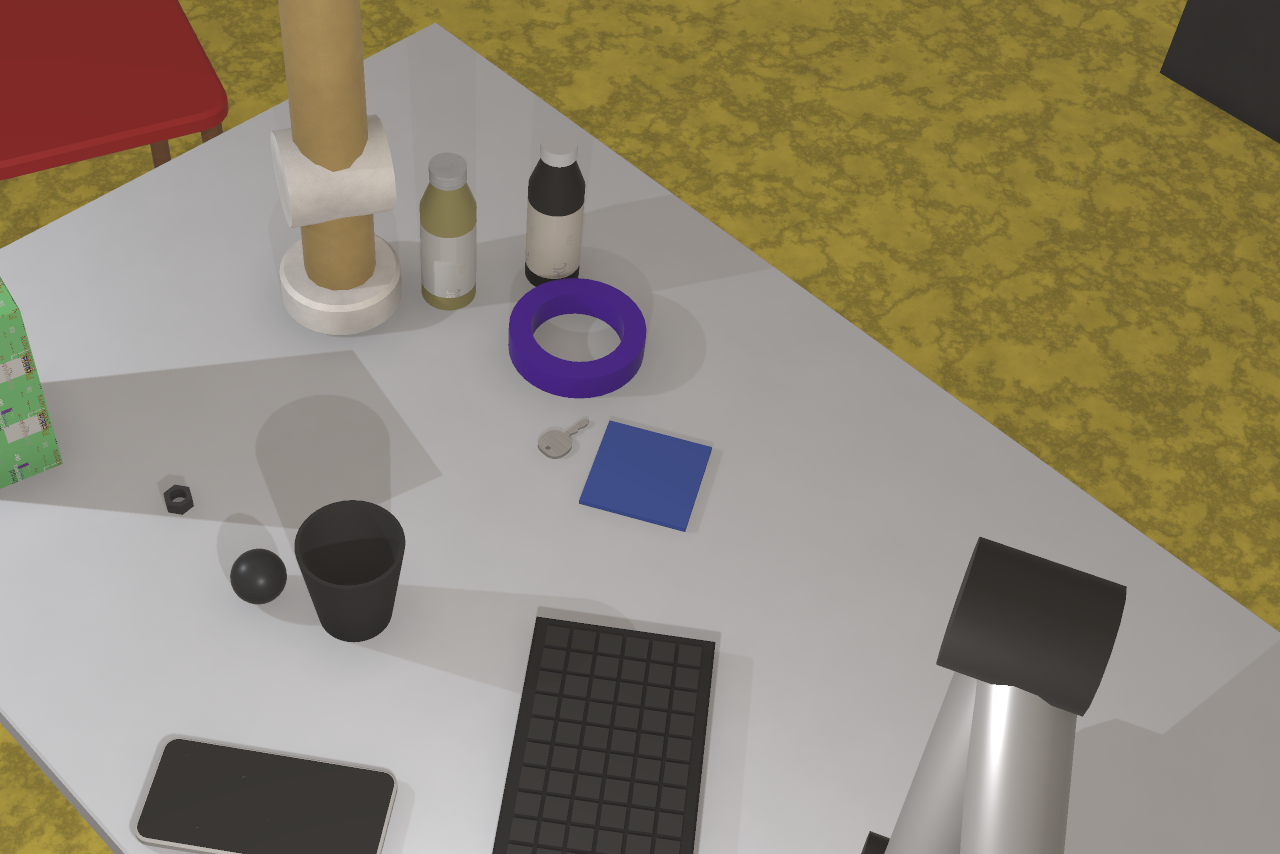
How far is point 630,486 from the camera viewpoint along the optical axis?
1342 millimetres

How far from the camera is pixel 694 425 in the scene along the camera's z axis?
4.568 ft

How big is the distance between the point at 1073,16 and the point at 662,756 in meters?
2.444

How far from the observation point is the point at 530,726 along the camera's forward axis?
1186mm

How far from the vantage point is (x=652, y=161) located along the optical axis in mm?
2910

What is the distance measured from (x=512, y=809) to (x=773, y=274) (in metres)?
0.565

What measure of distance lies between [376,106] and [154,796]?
72.0cm

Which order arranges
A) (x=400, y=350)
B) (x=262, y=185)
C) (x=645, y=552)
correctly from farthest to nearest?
(x=262, y=185), (x=400, y=350), (x=645, y=552)

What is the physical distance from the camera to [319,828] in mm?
1135

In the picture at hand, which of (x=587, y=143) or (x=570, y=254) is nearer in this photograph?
(x=570, y=254)

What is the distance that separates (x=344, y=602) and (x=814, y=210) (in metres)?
1.814

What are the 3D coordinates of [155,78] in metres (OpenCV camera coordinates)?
(-0.626, -0.450, 2.246)

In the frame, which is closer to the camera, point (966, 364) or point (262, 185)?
point (262, 185)

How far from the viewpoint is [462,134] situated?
1.595 meters

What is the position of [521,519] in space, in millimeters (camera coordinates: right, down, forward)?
(-90, 70, 1319)

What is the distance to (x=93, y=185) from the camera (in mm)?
2768

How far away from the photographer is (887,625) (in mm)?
1283
